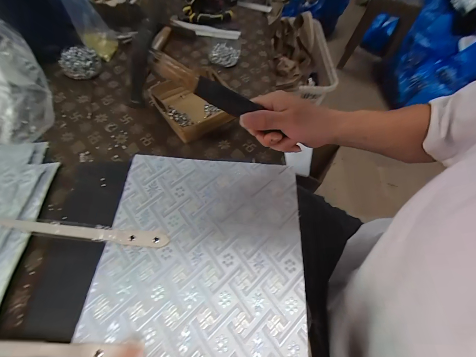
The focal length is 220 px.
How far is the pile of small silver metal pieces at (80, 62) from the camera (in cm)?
46.6
